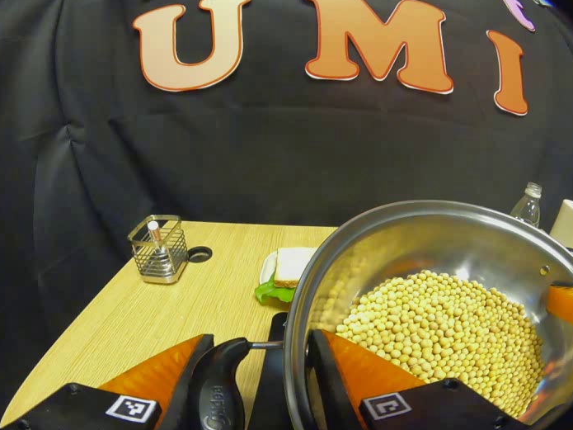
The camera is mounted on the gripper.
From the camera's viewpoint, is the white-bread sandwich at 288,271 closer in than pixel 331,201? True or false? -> true
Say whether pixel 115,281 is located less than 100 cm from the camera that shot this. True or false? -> true
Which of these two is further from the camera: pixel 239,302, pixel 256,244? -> pixel 256,244
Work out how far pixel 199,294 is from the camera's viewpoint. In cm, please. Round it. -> about 40 cm
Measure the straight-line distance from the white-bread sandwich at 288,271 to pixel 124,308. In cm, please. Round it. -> about 28 cm
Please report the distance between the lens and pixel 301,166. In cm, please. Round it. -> about 63 cm
